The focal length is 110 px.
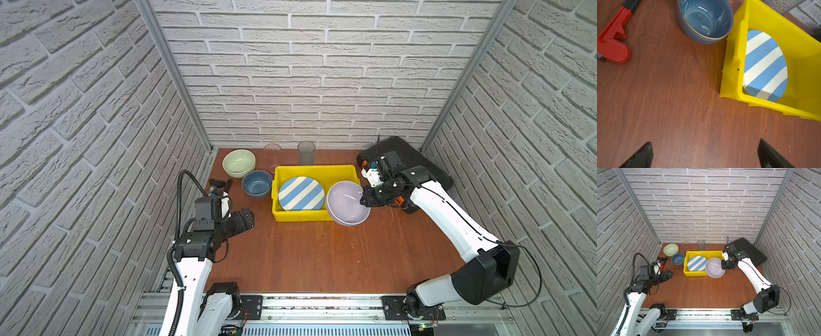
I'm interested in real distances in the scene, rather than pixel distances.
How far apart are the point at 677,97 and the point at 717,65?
0.458 feet

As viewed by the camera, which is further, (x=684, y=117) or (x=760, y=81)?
(x=760, y=81)

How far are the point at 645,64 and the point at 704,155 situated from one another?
0.24 meters

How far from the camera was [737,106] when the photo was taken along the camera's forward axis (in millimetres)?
335

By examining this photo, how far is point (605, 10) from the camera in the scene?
0.741 ft

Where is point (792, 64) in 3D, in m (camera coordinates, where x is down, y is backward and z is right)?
(-0.076, -0.476, 0.348)

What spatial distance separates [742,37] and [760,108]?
233mm

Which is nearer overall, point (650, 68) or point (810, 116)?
point (650, 68)

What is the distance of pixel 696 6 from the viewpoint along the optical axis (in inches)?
11.86

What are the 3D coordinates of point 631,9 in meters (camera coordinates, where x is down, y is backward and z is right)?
(-0.149, -0.233, -0.167)

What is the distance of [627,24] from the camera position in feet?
0.79

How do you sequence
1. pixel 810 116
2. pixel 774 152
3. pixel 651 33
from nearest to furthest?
pixel 774 152 < pixel 651 33 < pixel 810 116

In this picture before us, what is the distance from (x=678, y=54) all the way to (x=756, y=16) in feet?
0.78

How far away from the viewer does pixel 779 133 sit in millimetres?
393

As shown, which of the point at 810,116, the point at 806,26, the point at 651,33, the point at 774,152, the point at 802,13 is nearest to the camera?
the point at 774,152

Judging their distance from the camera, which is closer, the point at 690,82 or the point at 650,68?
the point at 650,68

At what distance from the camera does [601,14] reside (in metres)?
0.22

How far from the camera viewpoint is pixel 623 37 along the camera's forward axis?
225 mm

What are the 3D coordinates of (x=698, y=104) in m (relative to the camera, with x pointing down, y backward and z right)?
(0.048, -0.285, -0.028)

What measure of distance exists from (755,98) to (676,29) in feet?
0.80

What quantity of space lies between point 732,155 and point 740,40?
0.27 metres

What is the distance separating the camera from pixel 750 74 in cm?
30.2

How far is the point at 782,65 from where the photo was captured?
36.9 centimetres
